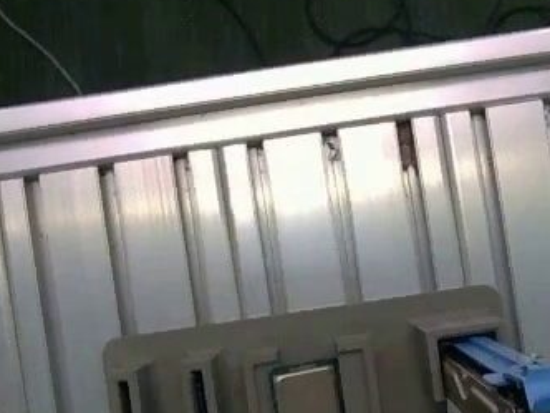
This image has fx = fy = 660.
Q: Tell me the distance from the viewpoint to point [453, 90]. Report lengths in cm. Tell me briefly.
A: Measured from the camera, point [453, 90] is 34.8 cm away.
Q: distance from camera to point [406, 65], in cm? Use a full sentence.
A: Relative to the camera, point [406, 65] sits at a depth of 35.0 cm.
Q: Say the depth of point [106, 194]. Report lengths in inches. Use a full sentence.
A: Relative to the camera, point [106, 194] sits at a depth of 14.3 in.
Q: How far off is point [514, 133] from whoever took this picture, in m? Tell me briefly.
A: Point [514, 133] lies at roughly 0.345 m from the camera.
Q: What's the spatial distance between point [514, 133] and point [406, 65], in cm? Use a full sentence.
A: The vector from point [514, 133] to point [406, 65] has a length of 6.8 cm.
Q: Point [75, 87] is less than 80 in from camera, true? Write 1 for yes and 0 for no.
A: 1
